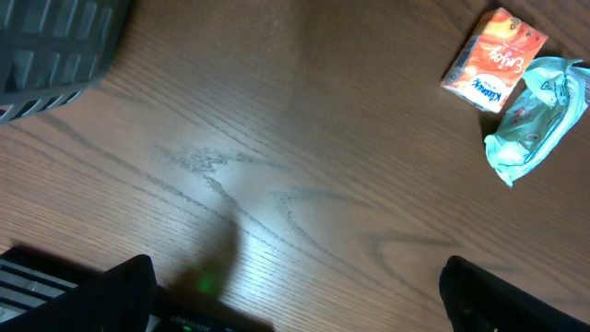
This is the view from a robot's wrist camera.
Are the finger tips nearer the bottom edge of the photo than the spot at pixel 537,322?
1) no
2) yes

1)

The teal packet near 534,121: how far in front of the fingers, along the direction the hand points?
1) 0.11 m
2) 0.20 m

2)

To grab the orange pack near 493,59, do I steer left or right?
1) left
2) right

2)

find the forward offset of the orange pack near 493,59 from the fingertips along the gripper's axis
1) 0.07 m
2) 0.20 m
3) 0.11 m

2)

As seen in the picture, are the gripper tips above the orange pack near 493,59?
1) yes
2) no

2)

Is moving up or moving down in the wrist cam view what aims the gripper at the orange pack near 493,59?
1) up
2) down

1)

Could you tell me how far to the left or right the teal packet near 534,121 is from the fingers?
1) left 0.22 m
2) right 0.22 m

2)

